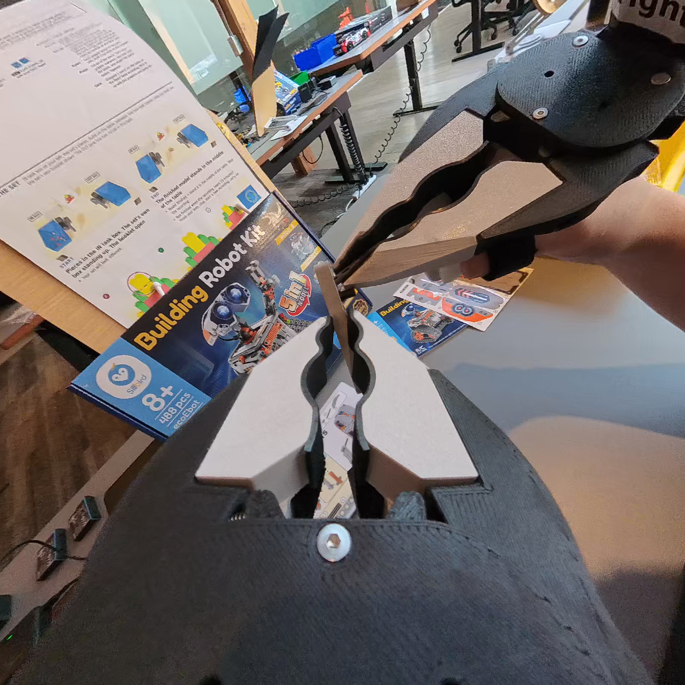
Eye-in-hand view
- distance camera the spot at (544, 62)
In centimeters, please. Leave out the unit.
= 13.3
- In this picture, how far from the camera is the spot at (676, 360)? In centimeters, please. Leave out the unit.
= 29.4
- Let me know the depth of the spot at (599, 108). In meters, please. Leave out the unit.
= 0.121
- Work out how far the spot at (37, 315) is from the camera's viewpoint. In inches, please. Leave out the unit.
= 44.9
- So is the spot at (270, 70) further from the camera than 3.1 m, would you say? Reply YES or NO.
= NO
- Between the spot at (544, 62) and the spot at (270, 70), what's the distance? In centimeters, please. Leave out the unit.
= 203.0
